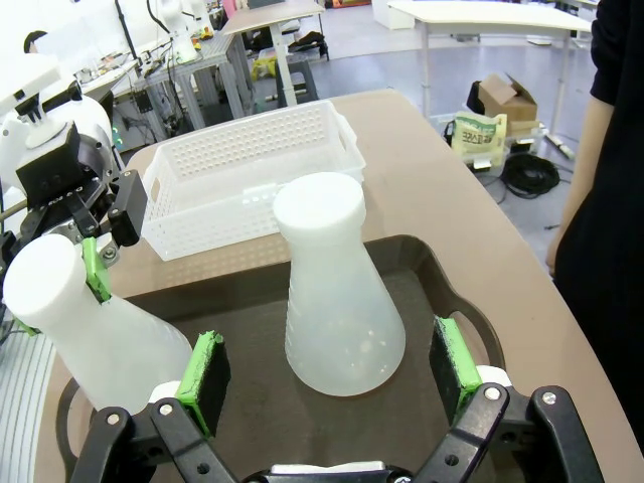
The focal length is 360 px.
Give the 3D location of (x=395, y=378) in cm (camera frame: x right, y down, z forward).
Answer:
(6.2, 10.8, 29.3)

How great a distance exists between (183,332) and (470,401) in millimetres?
336

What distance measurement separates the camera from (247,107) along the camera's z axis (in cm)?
257.0

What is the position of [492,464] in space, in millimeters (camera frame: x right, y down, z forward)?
(129, 162, 224)

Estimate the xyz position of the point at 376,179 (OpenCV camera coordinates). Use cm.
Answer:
(7.5, -10.0, 49.9)

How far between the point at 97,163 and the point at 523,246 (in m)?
0.44

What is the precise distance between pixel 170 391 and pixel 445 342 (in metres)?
0.09

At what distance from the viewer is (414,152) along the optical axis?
1.765 ft

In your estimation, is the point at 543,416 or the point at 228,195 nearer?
the point at 543,416

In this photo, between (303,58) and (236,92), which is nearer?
(236,92)

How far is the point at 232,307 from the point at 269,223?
11.9 centimetres

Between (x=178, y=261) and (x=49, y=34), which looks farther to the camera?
(x=49, y=34)

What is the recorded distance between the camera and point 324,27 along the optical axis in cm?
504.6

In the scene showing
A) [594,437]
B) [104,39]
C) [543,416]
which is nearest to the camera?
[543,416]

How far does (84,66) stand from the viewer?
1.89 meters

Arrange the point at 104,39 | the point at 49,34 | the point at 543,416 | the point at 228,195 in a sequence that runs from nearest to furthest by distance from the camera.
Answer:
the point at 543,416 → the point at 228,195 → the point at 49,34 → the point at 104,39

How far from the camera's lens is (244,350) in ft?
1.10

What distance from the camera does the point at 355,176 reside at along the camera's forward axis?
40.0cm

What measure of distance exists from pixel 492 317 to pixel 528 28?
5.649ft

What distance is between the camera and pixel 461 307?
0.30m

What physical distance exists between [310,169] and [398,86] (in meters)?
2.86

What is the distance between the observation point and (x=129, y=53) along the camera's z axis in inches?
81.14

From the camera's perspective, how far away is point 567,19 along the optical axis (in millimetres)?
1413
